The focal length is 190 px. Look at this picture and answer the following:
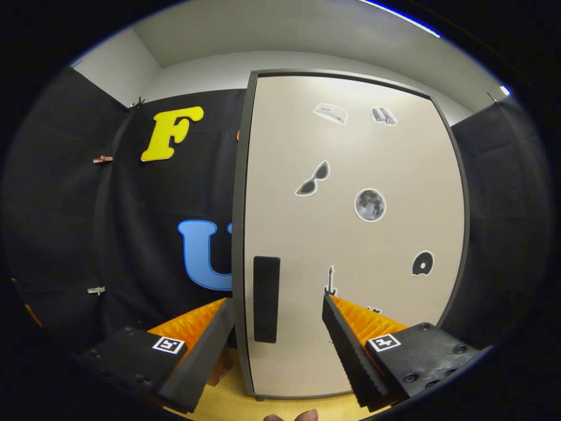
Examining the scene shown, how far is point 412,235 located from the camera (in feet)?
0.71

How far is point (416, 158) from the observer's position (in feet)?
0.74

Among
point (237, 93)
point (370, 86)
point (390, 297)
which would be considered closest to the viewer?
point (390, 297)

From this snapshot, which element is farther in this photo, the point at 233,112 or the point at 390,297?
the point at 233,112

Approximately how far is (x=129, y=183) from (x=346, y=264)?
866mm

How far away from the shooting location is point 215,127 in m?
0.71

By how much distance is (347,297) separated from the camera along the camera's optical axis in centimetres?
21.8

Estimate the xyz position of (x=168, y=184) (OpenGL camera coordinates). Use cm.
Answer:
(-45.7, 12.4, -66.3)

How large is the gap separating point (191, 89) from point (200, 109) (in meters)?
0.23

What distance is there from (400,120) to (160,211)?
2.697 feet

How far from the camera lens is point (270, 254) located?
23.6 cm

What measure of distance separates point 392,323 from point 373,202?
18.2 centimetres

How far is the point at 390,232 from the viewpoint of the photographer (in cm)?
22.2

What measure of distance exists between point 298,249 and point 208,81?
43.77 inches

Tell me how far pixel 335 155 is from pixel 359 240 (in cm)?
13.3

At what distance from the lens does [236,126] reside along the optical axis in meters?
0.73

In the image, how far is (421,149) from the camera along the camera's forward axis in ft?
0.75

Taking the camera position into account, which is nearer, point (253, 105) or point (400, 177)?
point (400, 177)

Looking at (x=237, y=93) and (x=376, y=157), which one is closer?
(x=376, y=157)

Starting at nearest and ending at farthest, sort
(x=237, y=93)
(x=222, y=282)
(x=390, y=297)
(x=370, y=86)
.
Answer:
(x=390, y=297) → (x=370, y=86) → (x=222, y=282) → (x=237, y=93)

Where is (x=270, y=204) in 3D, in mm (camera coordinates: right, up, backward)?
(-13, 8, -243)

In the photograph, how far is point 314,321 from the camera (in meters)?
0.22

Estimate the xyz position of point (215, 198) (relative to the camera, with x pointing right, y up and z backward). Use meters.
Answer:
(-0.246, 0.052, -0.676)
